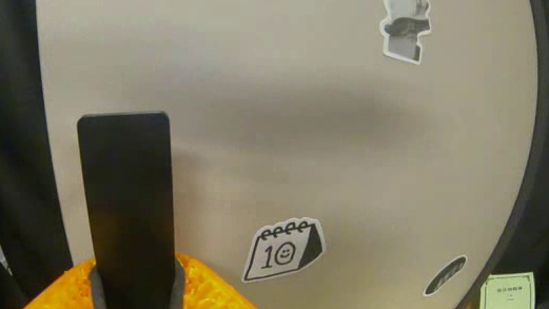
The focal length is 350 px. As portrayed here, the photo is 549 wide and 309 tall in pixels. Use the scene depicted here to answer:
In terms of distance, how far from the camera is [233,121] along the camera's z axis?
0.14 metres

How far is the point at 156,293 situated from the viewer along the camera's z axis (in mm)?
114

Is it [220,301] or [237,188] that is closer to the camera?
[220,301]

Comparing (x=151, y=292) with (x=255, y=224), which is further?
(x=255, y=224)

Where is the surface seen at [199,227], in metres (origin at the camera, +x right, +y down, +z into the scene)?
(-0.033, 0.039, 0.151)

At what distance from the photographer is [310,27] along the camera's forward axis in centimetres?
13.5

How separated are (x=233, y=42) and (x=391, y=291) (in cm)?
18.9

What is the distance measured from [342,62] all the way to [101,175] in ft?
0.37

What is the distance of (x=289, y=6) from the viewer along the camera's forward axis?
5.13 inches

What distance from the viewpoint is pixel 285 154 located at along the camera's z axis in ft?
0.49

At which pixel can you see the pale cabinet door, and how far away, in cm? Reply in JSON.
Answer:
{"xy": [286, 75], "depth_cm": 13.8}

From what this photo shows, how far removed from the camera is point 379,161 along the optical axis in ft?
0.53

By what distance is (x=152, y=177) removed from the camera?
103mm

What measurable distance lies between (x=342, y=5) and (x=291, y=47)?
0.04 m

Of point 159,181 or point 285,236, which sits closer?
point 159,181

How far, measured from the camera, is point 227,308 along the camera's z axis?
0.10 meters

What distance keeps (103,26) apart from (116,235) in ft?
0.31

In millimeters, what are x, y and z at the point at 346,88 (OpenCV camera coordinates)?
(34, -32, 147)
